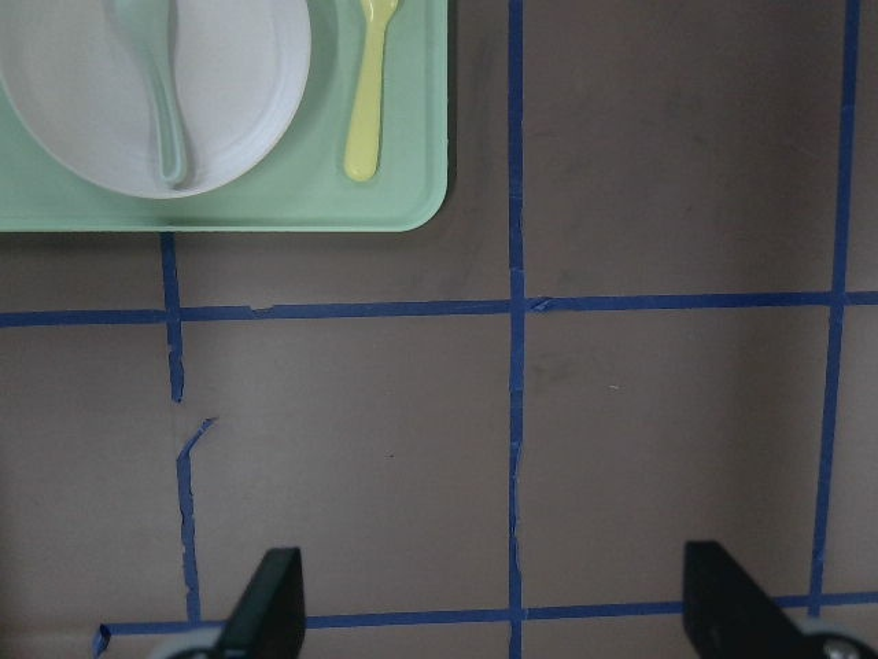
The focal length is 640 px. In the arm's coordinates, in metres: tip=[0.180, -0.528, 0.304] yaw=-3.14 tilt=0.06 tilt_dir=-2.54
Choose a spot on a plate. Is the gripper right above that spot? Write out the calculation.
Plate: pixel (233, 96)
Going straight down, the gripper lands at: (442, 381)
Error right in the image ≈ -0.137 m
Error up in the image ≈ 0.198 m
Image right, in the arm's axes = (cos(yaw), sin(yaw)) = (cos(-3.14), sin(-3.14)) = (-1.000, -0.002)
Image up, in the arm's axes = (-sin(yaw), cos(yaw)) = (0.002, -1.000)
Move = error right * image right + error up * image up = -0.137 * (-1.000, -0.002) + 0.198 * (0.002, -1.000) = (0.137, -0.198) m
Target = tip + move = (0.180, -0.528) + (0.137, -0.198) = (0.317, -0.726) m
Distance to move = sqrt(0.137^2 + (-0.198)^2) = 0.241 m
Lined up (within 0.02 m)? 0.241 >= 0.02, so no
